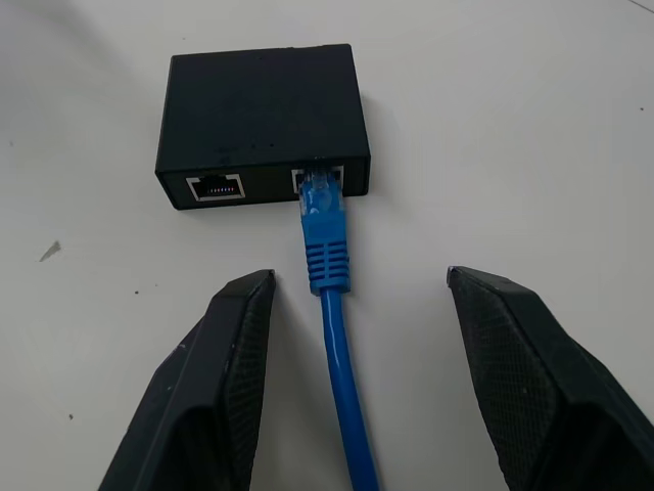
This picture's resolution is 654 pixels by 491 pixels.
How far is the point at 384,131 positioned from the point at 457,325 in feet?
0.21

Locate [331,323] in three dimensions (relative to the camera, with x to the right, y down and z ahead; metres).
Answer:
(0.002, 0.018, 0.095)

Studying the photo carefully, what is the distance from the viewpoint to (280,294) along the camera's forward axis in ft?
0.34

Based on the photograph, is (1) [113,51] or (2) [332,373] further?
(1) [113,51]

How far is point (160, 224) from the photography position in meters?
0.11

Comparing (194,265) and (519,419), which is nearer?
(519,419)

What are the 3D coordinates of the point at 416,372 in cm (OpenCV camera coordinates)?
(2.2, 2.9, 9.3)

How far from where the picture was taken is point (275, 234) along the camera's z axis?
0.11 m

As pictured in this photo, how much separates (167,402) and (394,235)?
0.234 feet

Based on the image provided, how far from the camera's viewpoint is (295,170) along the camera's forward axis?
10.4 cm

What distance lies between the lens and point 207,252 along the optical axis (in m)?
0.11

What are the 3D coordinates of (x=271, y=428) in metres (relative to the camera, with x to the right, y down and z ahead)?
(-0.011, 0.040, 0.089)

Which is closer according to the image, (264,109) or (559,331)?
(559,331)

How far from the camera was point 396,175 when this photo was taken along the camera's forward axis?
0.12m

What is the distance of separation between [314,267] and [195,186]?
0.04 m

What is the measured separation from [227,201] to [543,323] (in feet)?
0.27

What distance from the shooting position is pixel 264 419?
3.54 inches

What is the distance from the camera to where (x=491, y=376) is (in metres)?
0.08

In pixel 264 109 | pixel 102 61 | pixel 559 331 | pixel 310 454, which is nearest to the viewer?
pixel 559 331

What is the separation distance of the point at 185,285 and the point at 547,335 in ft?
0.27

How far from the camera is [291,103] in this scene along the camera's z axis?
110 millimetres

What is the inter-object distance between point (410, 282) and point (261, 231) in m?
0.04

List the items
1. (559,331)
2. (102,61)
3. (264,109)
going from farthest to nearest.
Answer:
(102,61), (264,109), (559,331)
